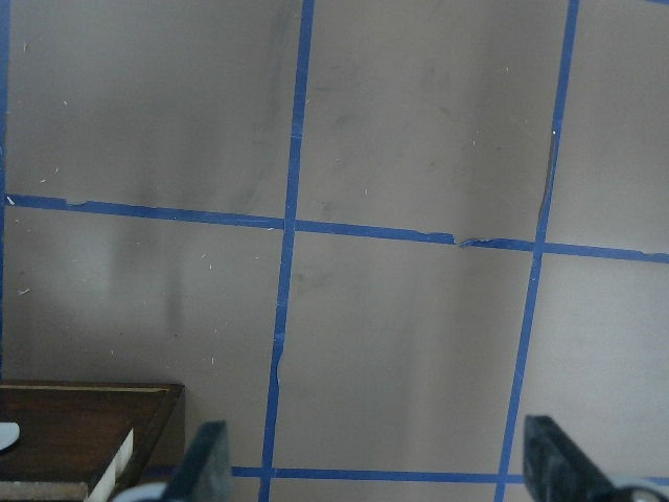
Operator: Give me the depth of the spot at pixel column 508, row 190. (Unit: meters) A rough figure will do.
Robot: 0.45
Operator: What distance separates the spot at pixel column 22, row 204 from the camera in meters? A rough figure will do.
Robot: 0.41
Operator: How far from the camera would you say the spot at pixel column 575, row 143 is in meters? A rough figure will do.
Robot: 0.45
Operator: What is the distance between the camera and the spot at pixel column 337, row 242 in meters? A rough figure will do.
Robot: 0.44
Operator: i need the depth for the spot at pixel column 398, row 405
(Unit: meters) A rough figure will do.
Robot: 0.47
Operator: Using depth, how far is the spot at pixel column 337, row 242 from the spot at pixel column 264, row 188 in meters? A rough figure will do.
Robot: 0.08
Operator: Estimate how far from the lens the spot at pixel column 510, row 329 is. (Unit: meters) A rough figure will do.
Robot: 0.47
